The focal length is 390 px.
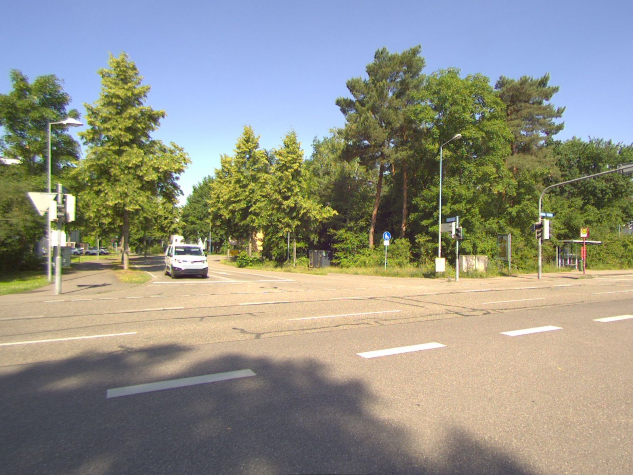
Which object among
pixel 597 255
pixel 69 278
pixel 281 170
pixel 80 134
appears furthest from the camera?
pixel 597 255

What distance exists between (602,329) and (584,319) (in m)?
0.95

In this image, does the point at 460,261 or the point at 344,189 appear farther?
the point at 344,189

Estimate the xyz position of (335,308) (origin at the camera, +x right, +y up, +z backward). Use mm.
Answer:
(462, -1635, -9336)

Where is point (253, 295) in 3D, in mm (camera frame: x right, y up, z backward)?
(-1911, -1722, -12000)

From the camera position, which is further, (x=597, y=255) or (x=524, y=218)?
(x=597, y=255)

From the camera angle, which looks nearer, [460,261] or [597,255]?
[460,261]

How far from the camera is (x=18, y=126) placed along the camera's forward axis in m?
22.1

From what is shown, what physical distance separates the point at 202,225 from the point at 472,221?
61780 millimetres

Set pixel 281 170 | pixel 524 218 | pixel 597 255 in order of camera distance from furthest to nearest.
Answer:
pixel 597 255, pixel 524 218, pixel 281 170

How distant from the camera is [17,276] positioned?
19.6 m

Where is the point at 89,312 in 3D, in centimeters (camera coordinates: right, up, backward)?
(-501, -160, -876)

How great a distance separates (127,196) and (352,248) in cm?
1931

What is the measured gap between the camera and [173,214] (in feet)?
244

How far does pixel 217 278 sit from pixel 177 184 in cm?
977

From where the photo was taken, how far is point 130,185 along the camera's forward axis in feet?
75.6

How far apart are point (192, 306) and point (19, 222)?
48.1 feet

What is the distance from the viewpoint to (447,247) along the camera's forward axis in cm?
2867

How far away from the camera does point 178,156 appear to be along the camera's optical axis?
25.7m

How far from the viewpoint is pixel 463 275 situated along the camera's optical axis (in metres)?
23.7

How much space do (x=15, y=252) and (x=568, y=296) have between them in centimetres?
2819

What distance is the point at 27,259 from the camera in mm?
25988

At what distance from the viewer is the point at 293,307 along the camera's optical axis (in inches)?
380
